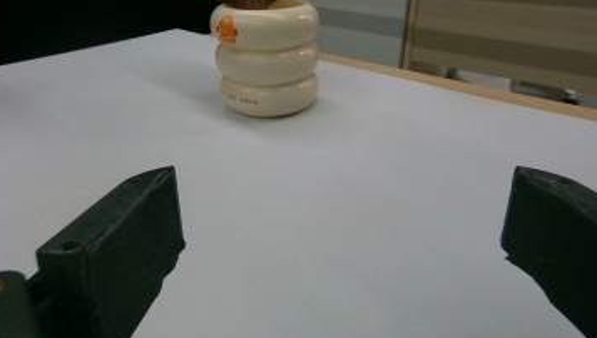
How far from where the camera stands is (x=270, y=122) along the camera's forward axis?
0.35 metres

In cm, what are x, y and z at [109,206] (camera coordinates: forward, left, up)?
(7.4, 3.8, -0.8)

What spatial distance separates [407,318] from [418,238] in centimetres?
5.7

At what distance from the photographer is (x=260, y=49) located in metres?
0.32

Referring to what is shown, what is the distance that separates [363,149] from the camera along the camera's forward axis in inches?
11.97

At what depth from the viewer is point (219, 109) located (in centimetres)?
37.9

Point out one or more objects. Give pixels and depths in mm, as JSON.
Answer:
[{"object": "cup", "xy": [263, 57], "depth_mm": 324}]

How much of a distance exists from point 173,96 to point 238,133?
0.418 feet

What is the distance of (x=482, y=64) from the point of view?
1.33 metres

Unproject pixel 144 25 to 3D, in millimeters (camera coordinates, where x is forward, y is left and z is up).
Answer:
(1085, 461, 429)

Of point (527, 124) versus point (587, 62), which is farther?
point (587, 62)

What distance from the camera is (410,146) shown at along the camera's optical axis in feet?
1.01

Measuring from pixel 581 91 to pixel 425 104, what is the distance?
3.767ft

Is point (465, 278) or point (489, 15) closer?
point (465, 278)

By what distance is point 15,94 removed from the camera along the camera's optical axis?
0.42 m

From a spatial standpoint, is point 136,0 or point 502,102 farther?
point 136,0

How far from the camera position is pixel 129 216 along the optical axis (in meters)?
0.07

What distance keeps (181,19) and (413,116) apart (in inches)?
42.36
